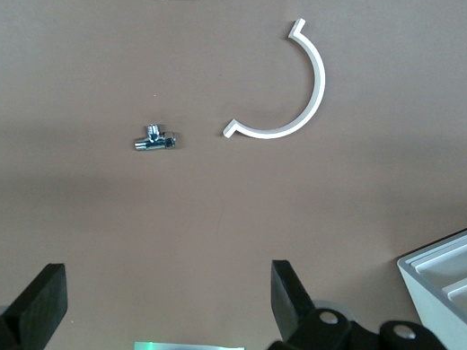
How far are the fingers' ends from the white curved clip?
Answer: About 0.387 m
